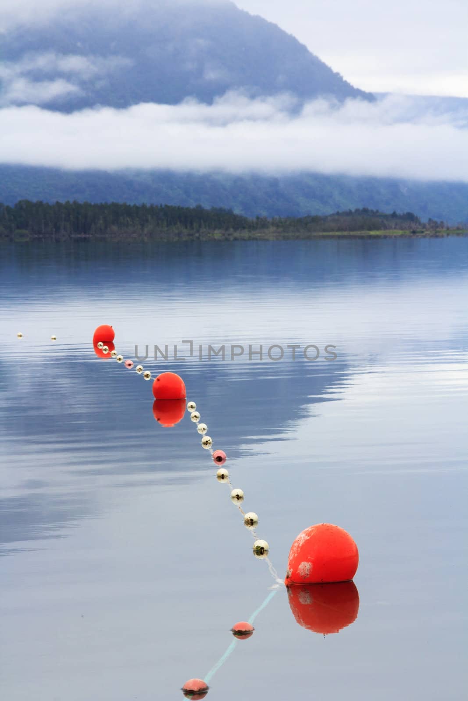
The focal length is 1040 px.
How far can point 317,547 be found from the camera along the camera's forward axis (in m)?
9.26

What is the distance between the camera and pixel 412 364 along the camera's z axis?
2383 cm

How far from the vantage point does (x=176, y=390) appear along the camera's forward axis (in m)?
19.8

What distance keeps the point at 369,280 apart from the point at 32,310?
91.3ft

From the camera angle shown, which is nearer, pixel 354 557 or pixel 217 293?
pixel 354 557

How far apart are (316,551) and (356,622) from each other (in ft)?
3.00

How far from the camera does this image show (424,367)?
23.2 meters

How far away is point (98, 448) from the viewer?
595 inches

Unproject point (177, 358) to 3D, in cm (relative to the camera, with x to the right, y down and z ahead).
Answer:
(-142, 19, 2631)

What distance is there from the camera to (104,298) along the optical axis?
157 feet

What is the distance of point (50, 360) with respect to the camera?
2620 centimetres

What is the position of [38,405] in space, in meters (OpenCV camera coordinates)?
(-3.61, 1.02, 19.17)

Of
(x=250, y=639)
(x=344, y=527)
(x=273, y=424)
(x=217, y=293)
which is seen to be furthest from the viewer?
(x=217, y=293)

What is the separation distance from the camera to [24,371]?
24.2 metres

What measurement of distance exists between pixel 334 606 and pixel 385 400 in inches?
411

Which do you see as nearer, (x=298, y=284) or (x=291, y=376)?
(x=291, y=376)

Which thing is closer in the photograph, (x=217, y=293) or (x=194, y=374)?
(x=194, y=374)

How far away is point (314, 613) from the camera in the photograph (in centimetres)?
876

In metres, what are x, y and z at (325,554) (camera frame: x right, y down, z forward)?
(0.81, 1.82, 9.27)

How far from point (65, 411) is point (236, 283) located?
41131mm

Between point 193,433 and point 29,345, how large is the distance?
14.2 m

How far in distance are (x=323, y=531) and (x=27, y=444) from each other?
7.40 meters

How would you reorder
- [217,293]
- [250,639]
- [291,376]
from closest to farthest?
1. [250,639]
2. [291,376]
3. [217,293]
